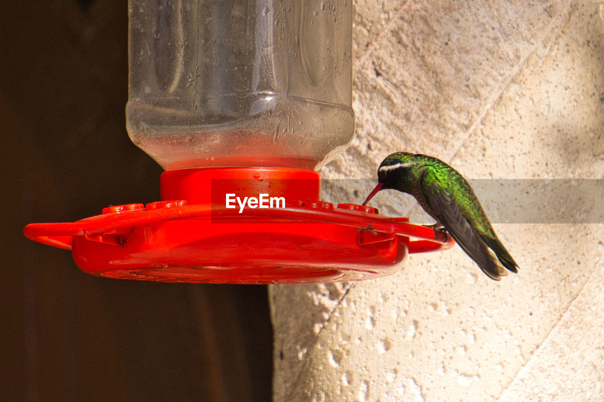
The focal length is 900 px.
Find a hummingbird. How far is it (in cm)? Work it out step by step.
Location: (448, 206)
Edges: (390, 154), (516, 271)
Span in pixels = √((516 - 390)² + (271 - 154)²) = 172 px
Real span ≈ 9.3 cm
Distance = focal length × real span / span in pixels = 900 × 9.3 / 172 = 48.7 cm
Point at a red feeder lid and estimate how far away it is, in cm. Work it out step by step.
Location: (241, 234)
Edges: (23, 231), (452, 240)
Span in pixels = √((452 - 23)² + (240 - 231)²) = 429 px
Real span ≈ 17.2 cm
Distance = focal length × real span / span in pixels = 900 × 17.2 / 429 = 36.1 cm
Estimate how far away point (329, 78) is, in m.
0.504
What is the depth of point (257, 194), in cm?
38.8
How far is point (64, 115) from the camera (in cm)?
47.2
